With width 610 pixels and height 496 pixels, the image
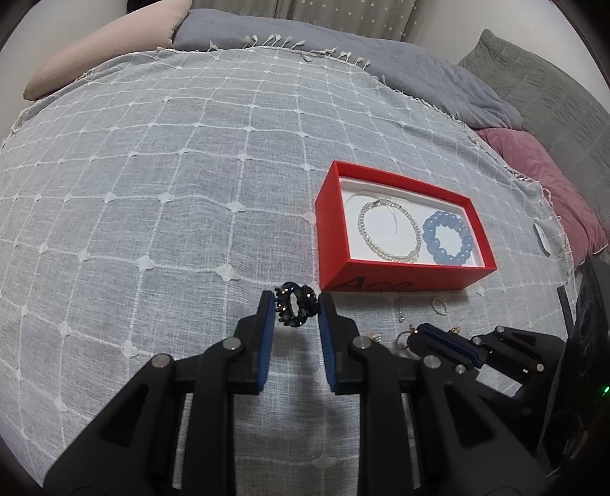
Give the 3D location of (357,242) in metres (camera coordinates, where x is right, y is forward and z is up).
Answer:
(0.048, 0.175, -0.001)

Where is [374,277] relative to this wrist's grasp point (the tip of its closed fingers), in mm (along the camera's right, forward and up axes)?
(58, 31, 8)

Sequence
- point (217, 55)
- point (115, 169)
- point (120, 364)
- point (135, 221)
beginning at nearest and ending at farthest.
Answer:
point (120, 364), point (135, 221), point (115, 169), point (217, 55)

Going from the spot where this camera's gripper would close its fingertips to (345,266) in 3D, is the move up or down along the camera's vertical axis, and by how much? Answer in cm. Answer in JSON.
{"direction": "up", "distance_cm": 1.9}

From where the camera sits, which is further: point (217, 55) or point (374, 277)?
point (217, 55)

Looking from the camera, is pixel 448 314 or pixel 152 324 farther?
pixel 448 314

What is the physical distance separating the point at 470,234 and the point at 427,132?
300 millimetres

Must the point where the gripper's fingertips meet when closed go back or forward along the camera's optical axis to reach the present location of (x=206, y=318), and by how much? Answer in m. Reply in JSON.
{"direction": "forward", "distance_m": 0.021}

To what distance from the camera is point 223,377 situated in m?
0.062

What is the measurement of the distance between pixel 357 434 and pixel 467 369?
91 millimetres

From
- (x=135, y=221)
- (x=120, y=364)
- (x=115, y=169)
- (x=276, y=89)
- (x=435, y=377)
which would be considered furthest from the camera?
(x=276, y=89)

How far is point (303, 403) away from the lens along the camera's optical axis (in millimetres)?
133

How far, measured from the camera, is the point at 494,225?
1.008ft

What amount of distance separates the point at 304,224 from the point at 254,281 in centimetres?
7.2

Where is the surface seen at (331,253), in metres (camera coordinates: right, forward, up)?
(0.027, 0.170, -0.010)

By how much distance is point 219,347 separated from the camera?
76 mm

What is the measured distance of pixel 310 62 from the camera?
519mm

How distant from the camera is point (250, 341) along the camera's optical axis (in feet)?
0.266

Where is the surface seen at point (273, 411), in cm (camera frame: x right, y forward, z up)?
(-1.4, 12.7, -11.5)

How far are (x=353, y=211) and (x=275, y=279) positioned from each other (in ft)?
0.273

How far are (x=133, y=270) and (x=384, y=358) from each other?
18.3 centimetres

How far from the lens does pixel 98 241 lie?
15.9cm

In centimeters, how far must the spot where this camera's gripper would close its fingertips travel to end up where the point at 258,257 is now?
6.7

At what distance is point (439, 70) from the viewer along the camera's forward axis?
785mm

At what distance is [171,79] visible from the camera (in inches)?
13.61

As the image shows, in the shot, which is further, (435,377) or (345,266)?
(345,266)

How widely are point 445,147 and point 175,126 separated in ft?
1.668
